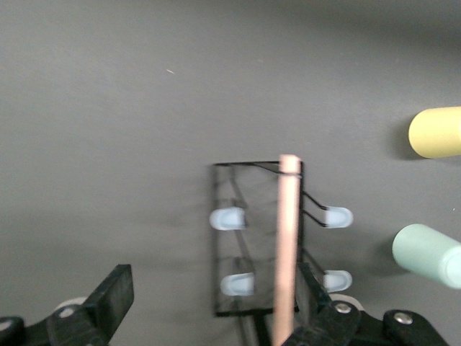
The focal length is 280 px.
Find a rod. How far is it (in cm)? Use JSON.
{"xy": [286, 246], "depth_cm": 22.5}
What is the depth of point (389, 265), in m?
0.438
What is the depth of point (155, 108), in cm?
39.8
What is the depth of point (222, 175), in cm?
41.1
